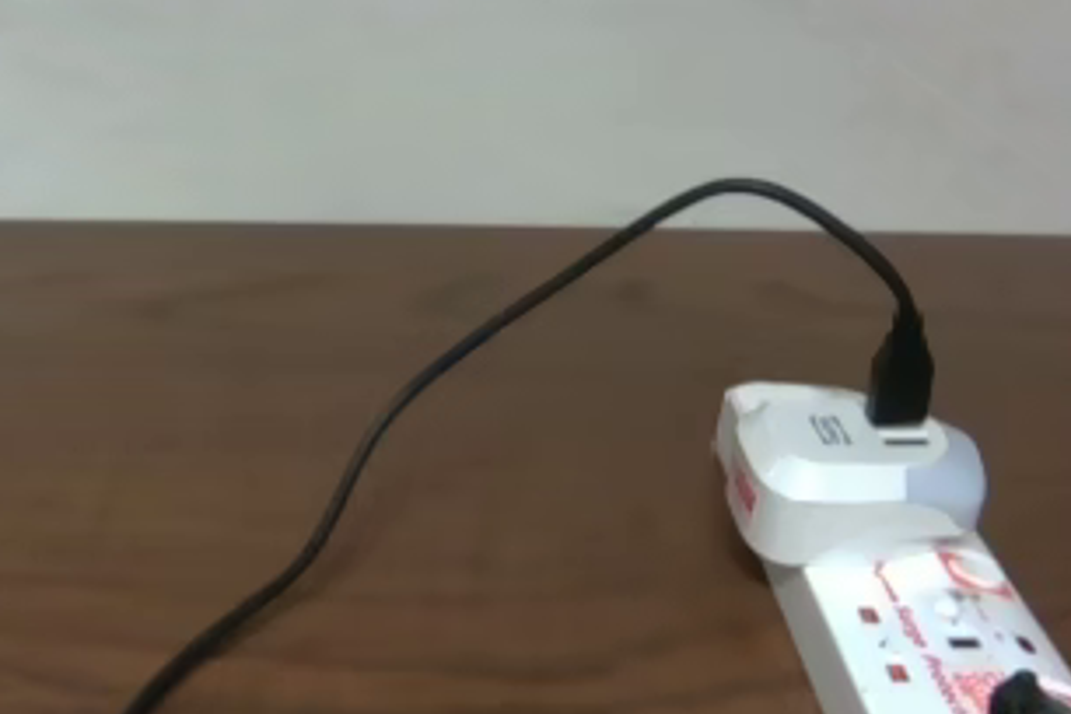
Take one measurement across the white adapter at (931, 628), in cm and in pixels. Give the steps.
Actual size ≈ 6.2 cm
Endpoints: (812, 680), (1015, 592)
Size in the image = √((1015 − 812)² + (680 − 592)²) = 221 px
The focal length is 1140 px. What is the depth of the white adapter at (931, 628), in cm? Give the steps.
Depth = focal length × actual size / size in the image = 1140 × 6.2 / 221 = 32.0 cm
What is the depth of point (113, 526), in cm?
39.6
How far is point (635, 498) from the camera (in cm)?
40.5
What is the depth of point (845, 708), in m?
0.30
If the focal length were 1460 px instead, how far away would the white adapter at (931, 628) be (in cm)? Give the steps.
Depth = focal length × actual size / size in the image = 1460 × 6.2 / 221 = 41.0 cm
